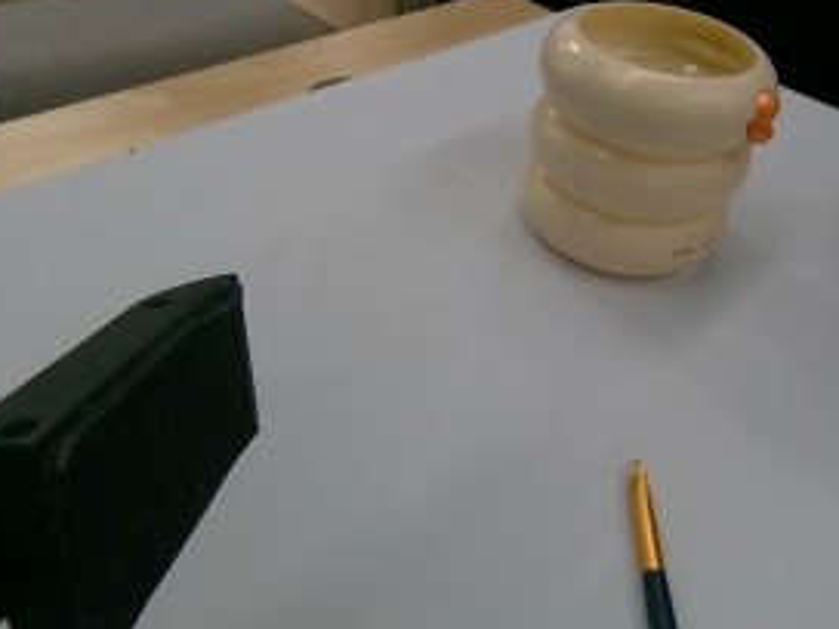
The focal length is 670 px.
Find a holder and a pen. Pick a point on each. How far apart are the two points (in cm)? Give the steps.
Holder: at (649, 134), depth: about 26.3 cm
Pen: at (652, 556), depth: about 21.1 cm
Difference across the image: about 14.6 cm
Depth difference = 26.3 - 21.1 = 5.2 cm
Straight-line distance = sqrt(difference across the image^2 + depth difference^2) = sqrt(14.6^2 + 5.2^2) = 15.5 cm
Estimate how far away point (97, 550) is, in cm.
6.2
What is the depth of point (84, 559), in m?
0.060
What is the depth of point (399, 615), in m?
0.195
